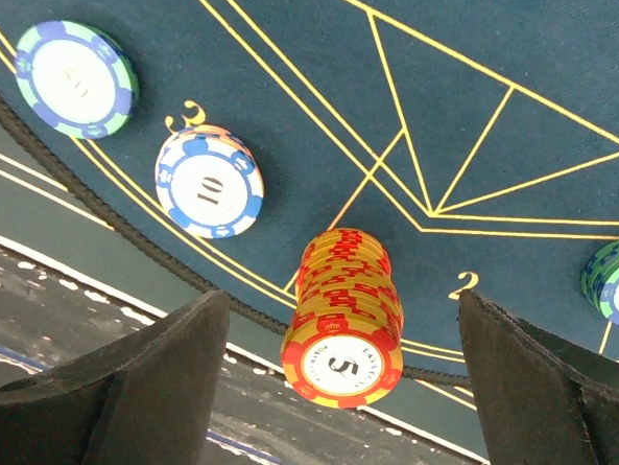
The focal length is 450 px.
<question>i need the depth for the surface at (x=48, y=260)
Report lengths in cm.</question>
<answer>22.7 cm</answer>
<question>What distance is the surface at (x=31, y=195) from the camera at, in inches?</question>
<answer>8.3 in</answer>
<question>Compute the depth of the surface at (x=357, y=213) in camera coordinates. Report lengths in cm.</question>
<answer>19.6 cm</answer>
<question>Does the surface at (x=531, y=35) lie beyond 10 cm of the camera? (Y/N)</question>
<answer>Y</answer>
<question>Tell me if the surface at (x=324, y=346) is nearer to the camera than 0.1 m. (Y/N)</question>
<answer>N</answer>
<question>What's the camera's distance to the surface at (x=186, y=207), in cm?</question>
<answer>17.9 cm</answer>
